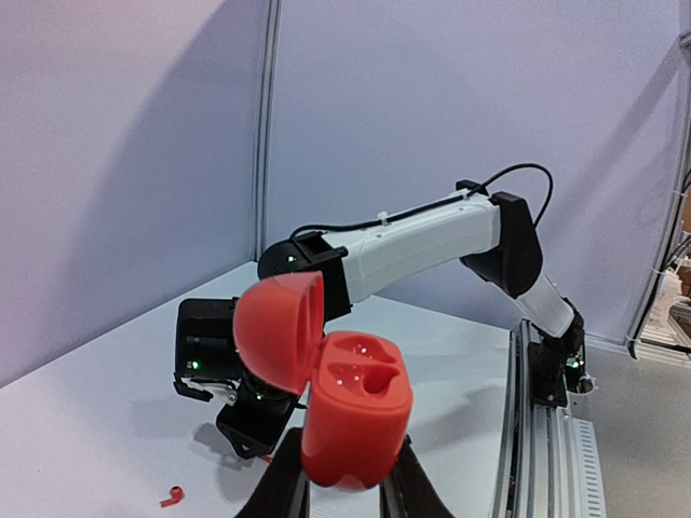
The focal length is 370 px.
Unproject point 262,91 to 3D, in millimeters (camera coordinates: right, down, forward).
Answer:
(-211, -427, 895)

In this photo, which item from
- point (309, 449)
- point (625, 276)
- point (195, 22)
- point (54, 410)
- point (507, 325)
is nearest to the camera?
point (309, 449)

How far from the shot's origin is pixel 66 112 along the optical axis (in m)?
0.441

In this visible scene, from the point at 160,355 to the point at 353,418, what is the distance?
2.020 feet

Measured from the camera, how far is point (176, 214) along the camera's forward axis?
0.737 metres

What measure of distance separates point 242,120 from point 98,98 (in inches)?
16.29

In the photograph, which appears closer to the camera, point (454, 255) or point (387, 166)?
point (454, 255)

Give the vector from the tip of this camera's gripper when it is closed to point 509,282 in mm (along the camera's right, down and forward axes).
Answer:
(185, -20, 288)

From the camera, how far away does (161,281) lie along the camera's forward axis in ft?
2.405

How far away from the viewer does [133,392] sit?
1.550 feet

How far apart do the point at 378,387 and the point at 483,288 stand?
0.817 m

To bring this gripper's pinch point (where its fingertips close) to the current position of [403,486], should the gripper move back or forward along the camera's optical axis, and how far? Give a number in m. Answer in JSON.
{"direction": "back", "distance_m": 0.027}

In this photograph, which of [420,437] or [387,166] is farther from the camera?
[387,166]

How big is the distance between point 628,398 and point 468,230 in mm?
548

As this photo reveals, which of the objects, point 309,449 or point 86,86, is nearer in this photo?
point 309,449

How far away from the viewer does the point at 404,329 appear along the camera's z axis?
29.08 inches

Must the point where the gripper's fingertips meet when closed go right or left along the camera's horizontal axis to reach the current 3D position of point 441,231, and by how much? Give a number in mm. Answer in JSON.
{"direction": "right", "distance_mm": 92}

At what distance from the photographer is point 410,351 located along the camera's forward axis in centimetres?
66.5

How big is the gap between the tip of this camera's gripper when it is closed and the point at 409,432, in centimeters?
44.0

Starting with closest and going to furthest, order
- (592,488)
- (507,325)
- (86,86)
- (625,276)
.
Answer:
1. (592,488)
2. (86,86)
3. (625,276)
4. (507,325)

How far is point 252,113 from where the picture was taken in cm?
88.9

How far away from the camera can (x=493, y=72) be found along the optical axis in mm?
680

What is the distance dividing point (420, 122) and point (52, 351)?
2.889 ft

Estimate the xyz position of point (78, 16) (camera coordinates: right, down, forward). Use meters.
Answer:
(-0.420, -0.375, 0.395)

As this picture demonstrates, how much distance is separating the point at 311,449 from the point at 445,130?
797 mm

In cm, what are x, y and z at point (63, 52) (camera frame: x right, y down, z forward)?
(-43.4, -31.1, 39.7)

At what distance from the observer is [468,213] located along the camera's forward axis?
342 mm
